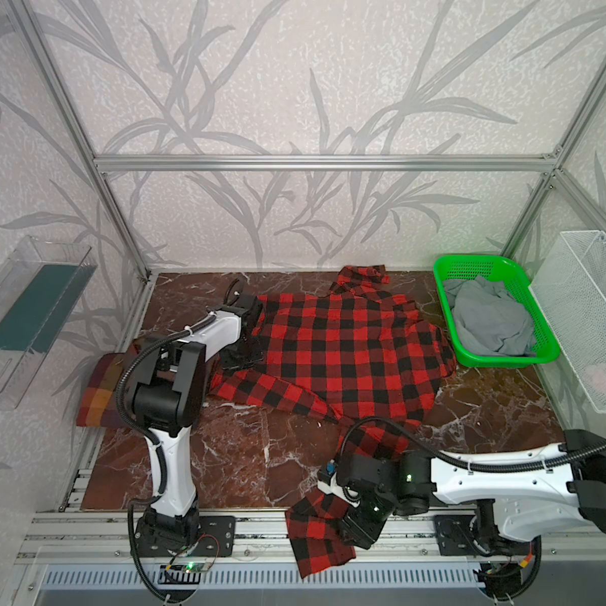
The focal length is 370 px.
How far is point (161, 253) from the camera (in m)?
1.234
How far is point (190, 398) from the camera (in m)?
0.538
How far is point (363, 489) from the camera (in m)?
0.618
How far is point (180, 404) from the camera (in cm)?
54.0
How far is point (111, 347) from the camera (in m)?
1.107
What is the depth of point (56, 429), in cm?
86.2
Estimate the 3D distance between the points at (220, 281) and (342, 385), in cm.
54.2
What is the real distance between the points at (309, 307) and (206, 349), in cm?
56.6
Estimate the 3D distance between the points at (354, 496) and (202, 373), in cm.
36.6
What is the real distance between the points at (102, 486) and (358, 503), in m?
0.567
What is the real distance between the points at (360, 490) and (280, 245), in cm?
80.0
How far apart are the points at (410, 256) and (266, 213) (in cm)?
50.5
